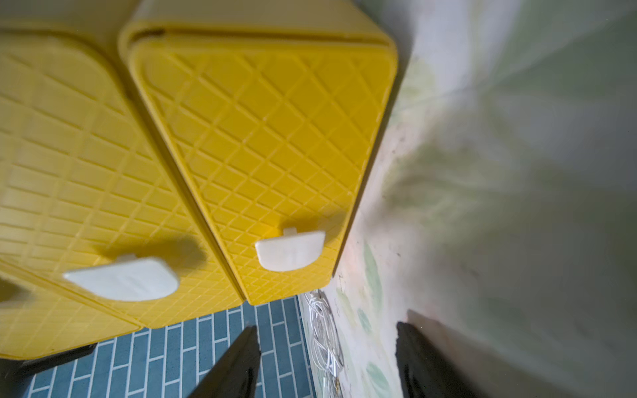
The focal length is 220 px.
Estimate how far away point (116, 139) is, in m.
0.065
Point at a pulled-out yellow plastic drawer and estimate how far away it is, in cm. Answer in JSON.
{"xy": [264, 82], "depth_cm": 6.1}
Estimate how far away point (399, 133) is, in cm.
7.8
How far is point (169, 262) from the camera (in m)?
0.116
